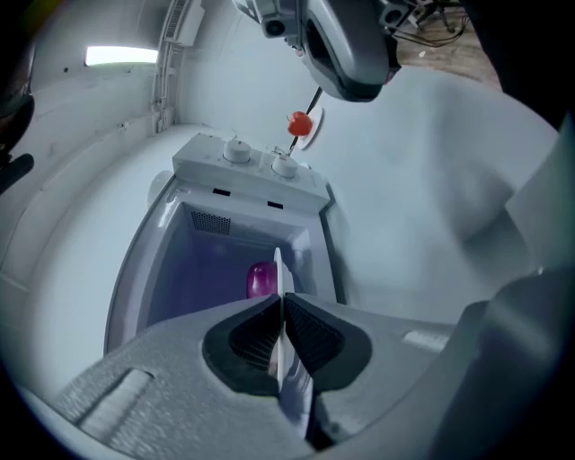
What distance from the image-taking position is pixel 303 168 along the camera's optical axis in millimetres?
239

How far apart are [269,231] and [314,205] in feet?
0.28

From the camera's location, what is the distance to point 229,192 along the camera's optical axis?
18.3 centimetres

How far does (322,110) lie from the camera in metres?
0.32

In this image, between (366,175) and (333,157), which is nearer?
(366,175)

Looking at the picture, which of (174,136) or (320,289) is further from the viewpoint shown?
(174,136)

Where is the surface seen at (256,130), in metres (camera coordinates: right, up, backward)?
(-0.683, 2.355, -2.818)

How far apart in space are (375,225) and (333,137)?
0.23 meters

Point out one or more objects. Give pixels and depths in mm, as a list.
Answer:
- tomato (297, 124): 359 mm
- purple eggplant (263, 281): 152 mm

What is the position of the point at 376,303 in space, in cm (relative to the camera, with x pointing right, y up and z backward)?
(10.2, -8.3, -12.2)

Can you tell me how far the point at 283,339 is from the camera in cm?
9.8

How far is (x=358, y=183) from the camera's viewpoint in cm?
18.2

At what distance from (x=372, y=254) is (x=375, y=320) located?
10.7 cm

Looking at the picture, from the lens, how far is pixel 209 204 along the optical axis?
16.0 centimetres

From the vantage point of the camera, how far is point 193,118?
236.7 cm

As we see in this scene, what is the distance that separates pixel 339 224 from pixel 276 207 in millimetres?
105

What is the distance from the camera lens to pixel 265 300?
0.328ft

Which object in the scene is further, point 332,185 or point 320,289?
point 332,185
